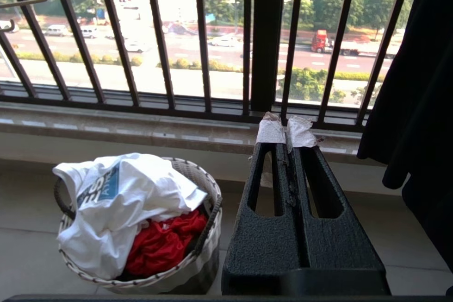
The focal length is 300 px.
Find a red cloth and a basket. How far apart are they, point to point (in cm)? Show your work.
Red cloth: pixel (162, 241), depth ≈ 65.2 cm
Basket: pixel (189, 279), depth ≈ 72.0 cm
Offset in the image plane ≈ 12.4 cm
Depth offset = 72.0 - 65.2 = 6.8 cm
Distance = √(offset in the image plane² + depth offset²) = √(12.4² + 6.8²) = 14.1 cm
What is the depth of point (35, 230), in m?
1.042
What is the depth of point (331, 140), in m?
1.031
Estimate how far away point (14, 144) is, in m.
1.112
